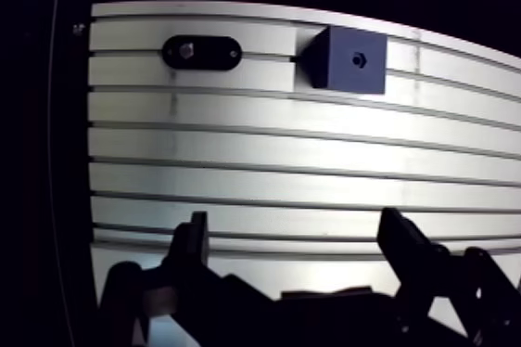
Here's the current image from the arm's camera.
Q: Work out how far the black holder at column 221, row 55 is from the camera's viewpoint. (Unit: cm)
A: Roughly 43.9 cm.
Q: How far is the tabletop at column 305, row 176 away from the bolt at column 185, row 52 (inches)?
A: They're about 9.1 in apart.
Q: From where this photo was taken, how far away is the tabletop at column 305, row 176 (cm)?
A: 48.6 cm or so.
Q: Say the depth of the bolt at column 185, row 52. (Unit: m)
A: Depth: 0.433 m.
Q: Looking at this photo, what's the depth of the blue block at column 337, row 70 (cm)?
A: It's roughly 38.6 cm from the lens.
